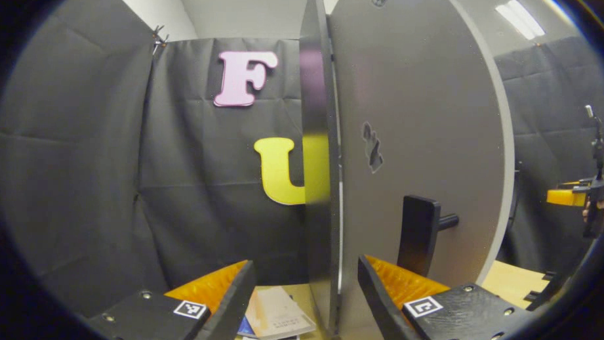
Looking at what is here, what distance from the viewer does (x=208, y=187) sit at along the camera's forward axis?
81.7cm

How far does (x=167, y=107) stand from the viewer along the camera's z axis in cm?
77.3

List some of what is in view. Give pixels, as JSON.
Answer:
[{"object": "black bar handle", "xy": [418, 235]}]

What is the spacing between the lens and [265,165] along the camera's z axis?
86.6 centimetres

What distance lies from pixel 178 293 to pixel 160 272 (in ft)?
2.896

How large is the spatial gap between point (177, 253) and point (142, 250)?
169mm

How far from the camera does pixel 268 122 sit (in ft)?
2.873

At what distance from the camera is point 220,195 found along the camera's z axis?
0.830m

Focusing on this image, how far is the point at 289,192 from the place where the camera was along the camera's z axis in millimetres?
878

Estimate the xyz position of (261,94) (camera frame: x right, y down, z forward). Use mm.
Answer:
(-180, -380, 869)

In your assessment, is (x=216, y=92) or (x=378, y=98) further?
(x=216, y=92)

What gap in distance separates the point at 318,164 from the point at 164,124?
2.508 ft

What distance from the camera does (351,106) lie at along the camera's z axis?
0.963 feet

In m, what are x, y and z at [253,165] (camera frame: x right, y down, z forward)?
(-0.204, -0.022, 0.862)

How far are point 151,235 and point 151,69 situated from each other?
0.905m

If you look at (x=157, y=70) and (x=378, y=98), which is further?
(x=157, y=70)

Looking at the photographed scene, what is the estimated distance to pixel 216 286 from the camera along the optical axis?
9.7 centimetres

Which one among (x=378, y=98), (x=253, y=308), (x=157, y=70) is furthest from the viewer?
(x=157, y=70)
